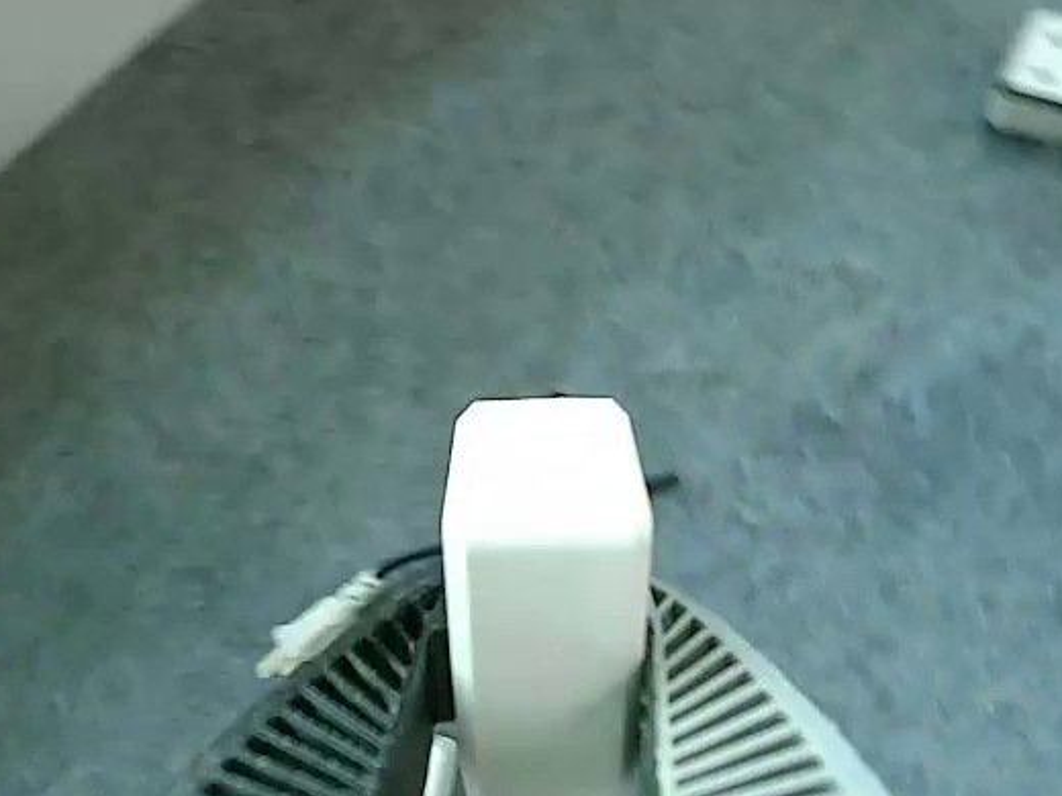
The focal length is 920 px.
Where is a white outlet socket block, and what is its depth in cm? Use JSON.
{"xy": [546, 597], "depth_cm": 10.8}
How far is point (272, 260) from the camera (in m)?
0.353
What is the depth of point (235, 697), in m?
0.344
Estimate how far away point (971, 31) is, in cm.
29.3
